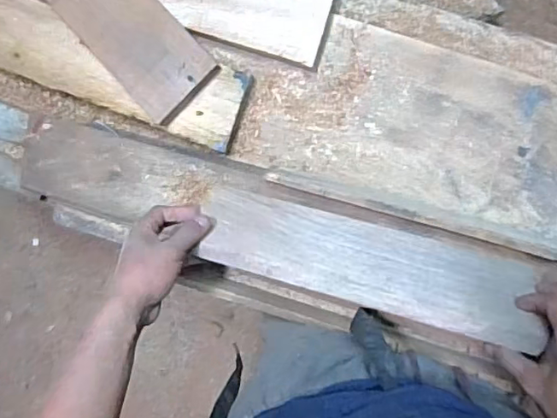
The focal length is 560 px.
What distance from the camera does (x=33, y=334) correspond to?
1504mm

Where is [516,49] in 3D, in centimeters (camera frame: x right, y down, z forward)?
(29.2, -19.8, 72.3)

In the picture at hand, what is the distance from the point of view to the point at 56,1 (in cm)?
71.7

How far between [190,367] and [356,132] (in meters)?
0.928

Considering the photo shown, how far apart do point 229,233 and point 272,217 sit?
0.055m

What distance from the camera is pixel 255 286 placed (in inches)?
28.79

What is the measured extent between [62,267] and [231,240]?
3.351ft

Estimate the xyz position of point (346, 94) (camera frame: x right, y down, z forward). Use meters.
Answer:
(0.085, -0.146, 0.727)

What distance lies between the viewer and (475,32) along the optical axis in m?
0.722

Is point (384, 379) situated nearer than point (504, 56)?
Yes

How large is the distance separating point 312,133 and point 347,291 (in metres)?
0.239

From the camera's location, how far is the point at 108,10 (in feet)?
2.269

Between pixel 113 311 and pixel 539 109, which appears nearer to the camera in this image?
pixel 113 311

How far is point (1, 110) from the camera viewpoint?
782 mm

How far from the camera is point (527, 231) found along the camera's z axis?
2.351 feet

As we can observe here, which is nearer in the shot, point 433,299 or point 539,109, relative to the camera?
point 433,299

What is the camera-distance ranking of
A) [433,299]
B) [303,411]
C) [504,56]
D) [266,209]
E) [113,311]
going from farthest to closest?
[504,56]
[266,209]
[433,299]
[113,311]
[303,411]

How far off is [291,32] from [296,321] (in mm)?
357

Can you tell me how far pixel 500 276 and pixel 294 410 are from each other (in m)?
0.290

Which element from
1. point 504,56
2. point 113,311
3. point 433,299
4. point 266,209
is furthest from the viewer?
point 504,56

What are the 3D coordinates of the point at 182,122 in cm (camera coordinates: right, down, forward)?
(-12.6, -11.2, 72.5)

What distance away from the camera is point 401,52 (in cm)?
71.9

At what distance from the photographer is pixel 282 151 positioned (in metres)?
0.748
